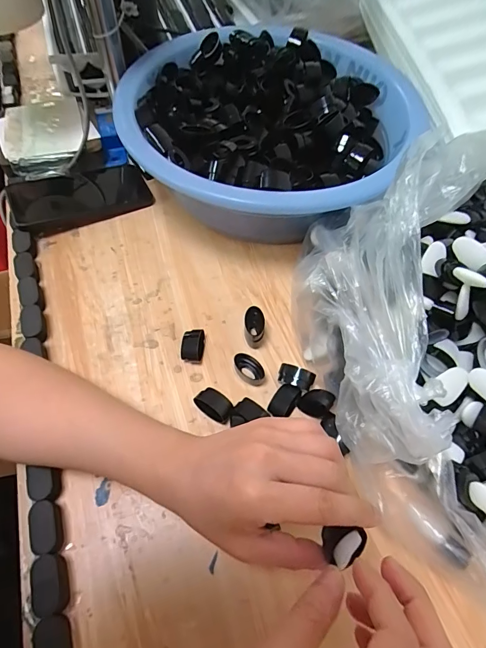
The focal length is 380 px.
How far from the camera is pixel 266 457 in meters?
0.21

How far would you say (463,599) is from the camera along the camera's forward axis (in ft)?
0.93

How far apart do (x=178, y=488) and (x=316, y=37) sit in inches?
24.42

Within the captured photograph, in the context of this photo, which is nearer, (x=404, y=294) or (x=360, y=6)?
(x=404, y=294)

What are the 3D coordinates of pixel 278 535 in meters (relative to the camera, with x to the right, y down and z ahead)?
(0.022, 0.130, 0.233)

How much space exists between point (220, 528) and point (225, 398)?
0.14 metres

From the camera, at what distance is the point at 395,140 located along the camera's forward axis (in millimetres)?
454

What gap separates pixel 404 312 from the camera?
0.931 ft

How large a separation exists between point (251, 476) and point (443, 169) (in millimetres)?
308

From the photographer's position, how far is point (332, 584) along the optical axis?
0.649 feet

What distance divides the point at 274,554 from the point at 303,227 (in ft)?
1.03

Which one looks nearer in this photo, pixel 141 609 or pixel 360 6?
pixel 141 609

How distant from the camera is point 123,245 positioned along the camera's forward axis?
1.506 feet

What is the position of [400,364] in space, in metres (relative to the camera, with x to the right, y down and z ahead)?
(0.104, 0.027, 0.250)

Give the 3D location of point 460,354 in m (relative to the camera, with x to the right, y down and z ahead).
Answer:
(0.199, 0.027, 0.345)

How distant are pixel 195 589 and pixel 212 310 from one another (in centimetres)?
24.9

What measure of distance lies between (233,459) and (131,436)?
87 millimetres

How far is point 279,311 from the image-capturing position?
420mm

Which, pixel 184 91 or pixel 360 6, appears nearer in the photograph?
pixel 184 91

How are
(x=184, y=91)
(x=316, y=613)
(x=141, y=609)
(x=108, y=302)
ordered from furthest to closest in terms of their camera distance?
(x=184, y=91) → (x=108, y=302) → (x=141, y=609) → (x=316, y=613)

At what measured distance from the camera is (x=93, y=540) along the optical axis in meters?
0.29

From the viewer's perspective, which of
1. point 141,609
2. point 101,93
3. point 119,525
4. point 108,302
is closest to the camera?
point 141,609

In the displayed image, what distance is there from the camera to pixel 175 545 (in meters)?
0.29
